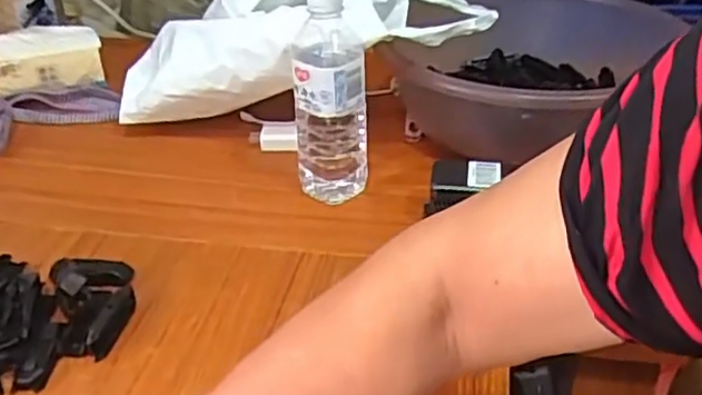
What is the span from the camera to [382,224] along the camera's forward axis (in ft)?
2.26

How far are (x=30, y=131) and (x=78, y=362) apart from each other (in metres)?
0.40

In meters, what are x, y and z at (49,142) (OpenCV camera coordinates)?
(-0.345, -0.063, 0.837)

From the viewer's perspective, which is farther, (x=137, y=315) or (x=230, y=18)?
(x=230, y=18)

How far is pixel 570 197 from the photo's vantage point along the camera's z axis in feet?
0.88

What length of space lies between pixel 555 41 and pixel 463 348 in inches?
25.98

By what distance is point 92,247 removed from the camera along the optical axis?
26.22 inches

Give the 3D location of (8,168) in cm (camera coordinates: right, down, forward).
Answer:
(-36.7, -3.1, 78.6)

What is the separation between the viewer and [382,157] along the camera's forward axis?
2.569 feet

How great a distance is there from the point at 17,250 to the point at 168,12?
0.83 meters

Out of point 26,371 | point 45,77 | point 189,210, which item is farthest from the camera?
point 45,77

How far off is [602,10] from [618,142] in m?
0.75

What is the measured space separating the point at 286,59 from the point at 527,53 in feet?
1.18

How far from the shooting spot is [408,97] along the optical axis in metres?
0.86

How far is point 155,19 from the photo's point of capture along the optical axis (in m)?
1.38

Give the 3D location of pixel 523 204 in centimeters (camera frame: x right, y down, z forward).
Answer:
(7.4, 0.3, 30.3)

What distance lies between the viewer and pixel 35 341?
0.55 metres

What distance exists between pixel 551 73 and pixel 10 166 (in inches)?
25.68

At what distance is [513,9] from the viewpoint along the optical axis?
92.3 centimetres

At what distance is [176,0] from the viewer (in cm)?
135.2

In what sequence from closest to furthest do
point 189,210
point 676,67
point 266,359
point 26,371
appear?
point 676,67
point 266,359
point 26,371
point 189,210

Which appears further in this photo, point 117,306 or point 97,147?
point 97,147

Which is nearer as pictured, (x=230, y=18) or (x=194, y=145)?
(x=230, y=18)
